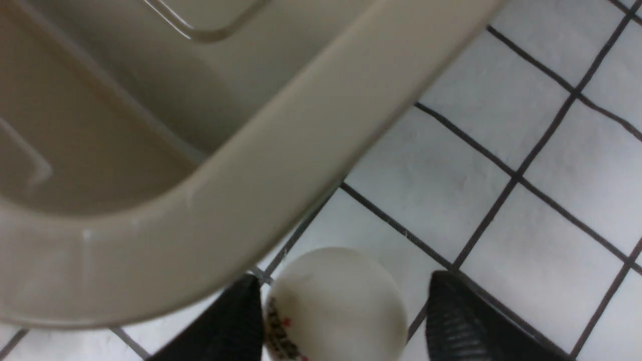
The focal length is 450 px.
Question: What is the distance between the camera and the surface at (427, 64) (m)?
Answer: ~0.064 m.

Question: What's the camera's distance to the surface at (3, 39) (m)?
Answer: ~0.144 m.

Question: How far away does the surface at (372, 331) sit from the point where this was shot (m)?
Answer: ~0.114 m.

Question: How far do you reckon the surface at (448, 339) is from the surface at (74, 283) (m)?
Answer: ~0.077 m.

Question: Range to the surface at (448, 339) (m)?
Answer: ~0.102 m.

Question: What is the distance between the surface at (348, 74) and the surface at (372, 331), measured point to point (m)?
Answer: ~0.073 m.

